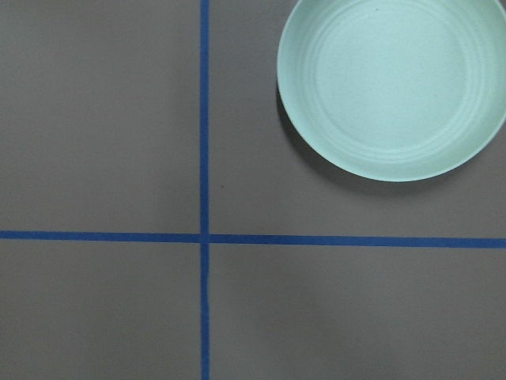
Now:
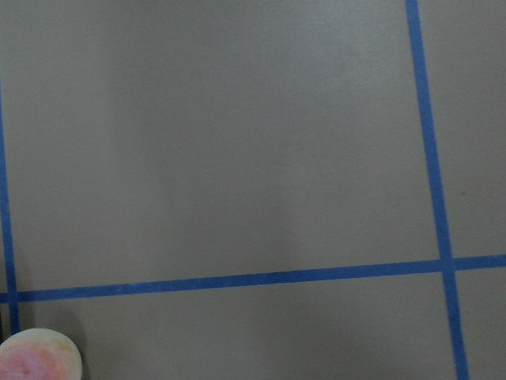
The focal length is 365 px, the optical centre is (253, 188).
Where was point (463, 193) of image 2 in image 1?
[222, 186]
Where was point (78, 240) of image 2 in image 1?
out of view
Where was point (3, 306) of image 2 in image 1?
out of view
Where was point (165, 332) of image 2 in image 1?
out of view
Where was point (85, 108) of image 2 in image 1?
out of view
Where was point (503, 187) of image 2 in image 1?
[250, 185]
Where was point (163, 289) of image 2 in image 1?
out of view
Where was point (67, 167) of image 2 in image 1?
out of view
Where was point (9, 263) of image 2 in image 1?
out of view
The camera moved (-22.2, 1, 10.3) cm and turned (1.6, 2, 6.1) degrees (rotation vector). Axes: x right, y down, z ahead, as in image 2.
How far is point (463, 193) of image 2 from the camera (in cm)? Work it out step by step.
Match in image 1: (222, 186)
Lens distortion: small
With the camera's turn undone = (222, 186) rotated by (-1.6, -2, -6.1) degrees = (210, 200)
Disparity in x = 210 - 463 = -253 px
Pixels from centre = 210 - 253 = -43 px
Depth = (focal length · move right - pixels from centre · move ahead) / disparity = (365 · (-22.2) - (-43) · 10.3) / (-253) = (-8103 - (-442.9)) / (-253) = -7660.1 / (-253) = 30.3 cm
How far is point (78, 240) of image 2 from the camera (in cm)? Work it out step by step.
Match in image 1: out of view, so can't triangulate
Estimated depth ≈ 34.2 cm
